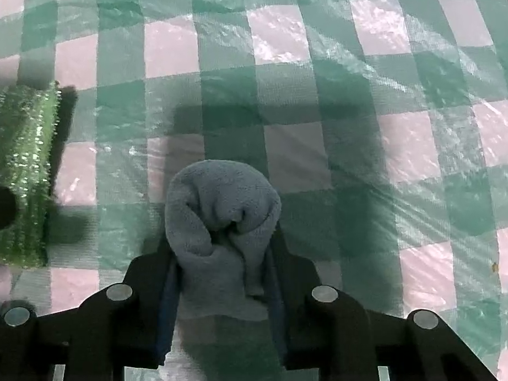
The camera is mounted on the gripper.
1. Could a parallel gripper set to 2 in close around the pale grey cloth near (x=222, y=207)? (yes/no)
Yes
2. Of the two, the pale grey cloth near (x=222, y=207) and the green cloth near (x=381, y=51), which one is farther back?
The green cloth is farther.
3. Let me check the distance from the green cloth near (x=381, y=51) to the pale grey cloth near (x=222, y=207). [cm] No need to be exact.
It's about 13 cm.
